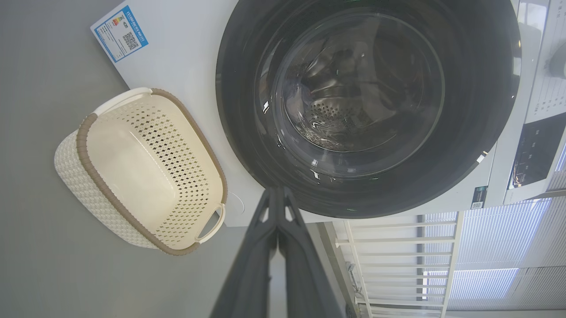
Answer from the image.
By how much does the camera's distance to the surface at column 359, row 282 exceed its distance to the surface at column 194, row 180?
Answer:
1.484 m.
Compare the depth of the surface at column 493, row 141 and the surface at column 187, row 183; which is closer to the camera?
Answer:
The surface at column 493, row 141.
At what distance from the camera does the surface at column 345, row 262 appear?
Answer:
1.893 m.
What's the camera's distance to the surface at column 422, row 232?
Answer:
1.498 m.
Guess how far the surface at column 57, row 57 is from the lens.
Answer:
0.347 m.
